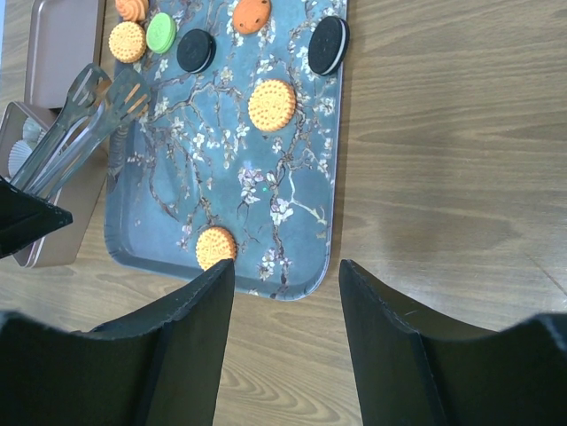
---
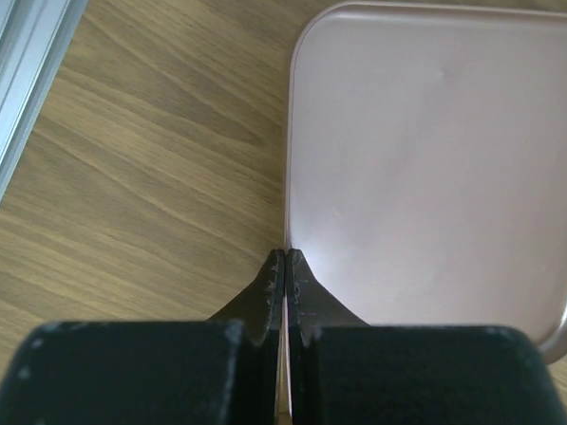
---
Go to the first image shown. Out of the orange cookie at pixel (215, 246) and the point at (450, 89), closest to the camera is the point at (450, 89).
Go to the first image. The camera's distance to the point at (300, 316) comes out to 0.321 meters.
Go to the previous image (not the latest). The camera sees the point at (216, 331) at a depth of 0.111 meters.
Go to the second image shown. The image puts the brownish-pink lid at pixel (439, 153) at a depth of 0.178 meters.
